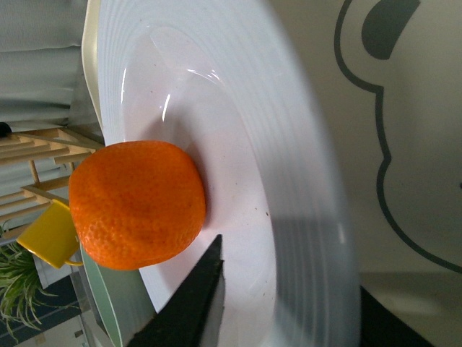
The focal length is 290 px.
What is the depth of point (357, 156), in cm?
8.7
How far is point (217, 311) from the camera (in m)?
0.078
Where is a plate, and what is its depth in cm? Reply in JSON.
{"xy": [201, 76], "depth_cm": 13.3}
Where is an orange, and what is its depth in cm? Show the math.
Pixel: (137, 196)
Edge pixels: (73, 220), (202, 186)
Size in pixels = sqrt((202 - 73)^2 + (220 - 186)^2) = 133 px
Physical size ≈ 6.2 cm
Distance = focal length * physical size / size in pixels = 290 * 6.2 / 133 = 13.5 cm
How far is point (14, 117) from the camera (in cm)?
49.2
